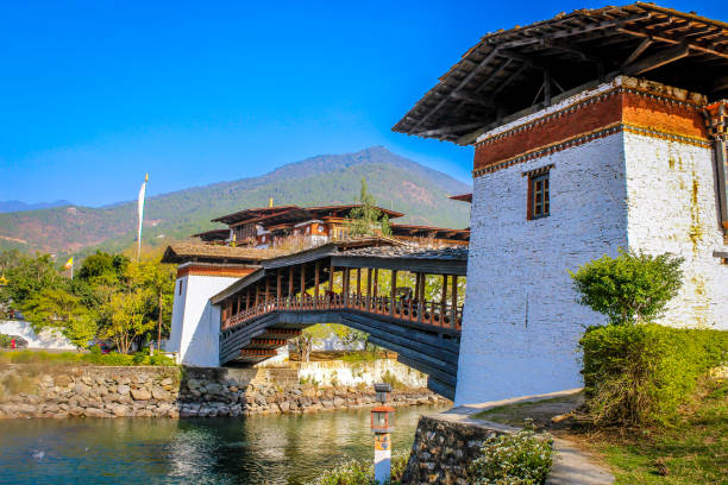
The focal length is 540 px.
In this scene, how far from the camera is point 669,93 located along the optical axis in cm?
1039

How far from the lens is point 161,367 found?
84.3ft

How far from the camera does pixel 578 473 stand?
523cm

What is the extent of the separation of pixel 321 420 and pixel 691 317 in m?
18.5

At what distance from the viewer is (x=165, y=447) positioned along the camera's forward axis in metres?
18.9

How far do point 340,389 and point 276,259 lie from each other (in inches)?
428

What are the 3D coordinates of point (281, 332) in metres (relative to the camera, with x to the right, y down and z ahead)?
(-3.71, 4.04, 24.34)

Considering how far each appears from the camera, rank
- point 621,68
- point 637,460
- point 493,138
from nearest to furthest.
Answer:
point 637,460
point 621,68
point 493,138

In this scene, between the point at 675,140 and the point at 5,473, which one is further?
the point at 5,473

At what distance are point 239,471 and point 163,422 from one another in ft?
27.7

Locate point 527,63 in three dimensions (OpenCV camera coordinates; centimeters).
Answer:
(354, -388, 1174)

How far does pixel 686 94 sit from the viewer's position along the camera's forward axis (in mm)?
10547

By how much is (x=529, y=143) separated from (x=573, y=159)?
138cm

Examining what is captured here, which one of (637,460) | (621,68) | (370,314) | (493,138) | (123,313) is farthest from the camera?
(123,313)

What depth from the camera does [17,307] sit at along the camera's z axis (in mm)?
33750

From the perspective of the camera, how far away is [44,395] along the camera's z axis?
2345cm

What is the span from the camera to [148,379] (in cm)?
2533

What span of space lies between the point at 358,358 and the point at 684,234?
22.9m

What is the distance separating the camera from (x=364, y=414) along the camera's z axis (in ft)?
89.1

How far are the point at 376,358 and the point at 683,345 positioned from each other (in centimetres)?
2484

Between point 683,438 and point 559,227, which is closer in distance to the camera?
point 683,438

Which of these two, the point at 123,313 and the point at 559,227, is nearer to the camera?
the point at 559,227

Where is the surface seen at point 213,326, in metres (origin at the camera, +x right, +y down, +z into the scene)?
(-7.75, 4.32, 27.89)
